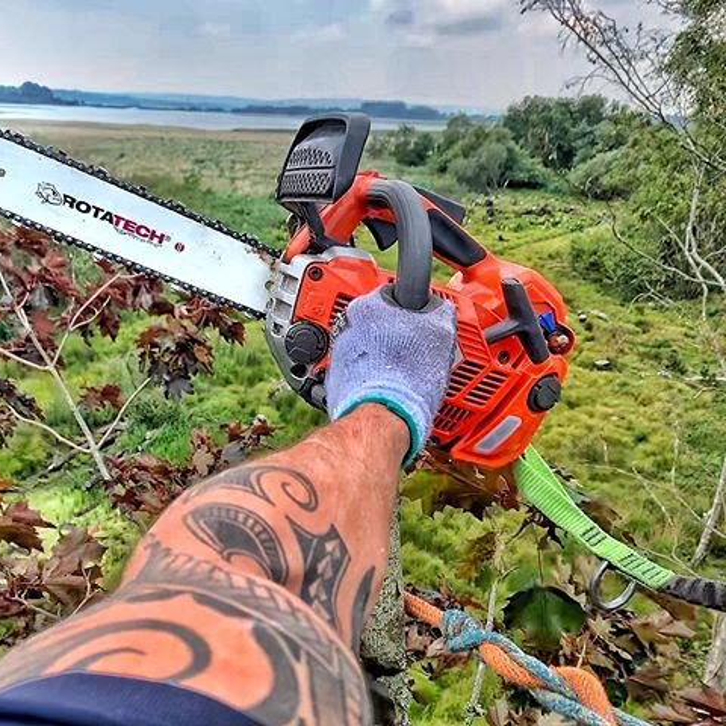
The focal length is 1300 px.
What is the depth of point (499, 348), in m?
1.096
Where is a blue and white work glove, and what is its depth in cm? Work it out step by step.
Location: (392, 360)
Edge pixels: (390, 288), (404, 463)
Apparent span = √((404 − 390)² + (463 − 288)²) = 176 px
Physical span ≈ 12.7 cm
Depth = focal length × physical span ÷ apparent span = 1300 × 12.7 ÷ 176 = 93.8 cm
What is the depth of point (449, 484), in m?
1.253
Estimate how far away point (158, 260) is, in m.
1.211
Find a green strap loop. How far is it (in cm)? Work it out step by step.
Location: (580, 522)
Edge pixels: (515, 465), (660, 589)
Apparent span = √((660 − 515)² + (589 − 465)²) = 191 px
Physical span ≈ 16.1 cm
Depth = focal length × physical span ÷ apparent span = 1300 × 16.1 ÷ 191 = 109.6 cm
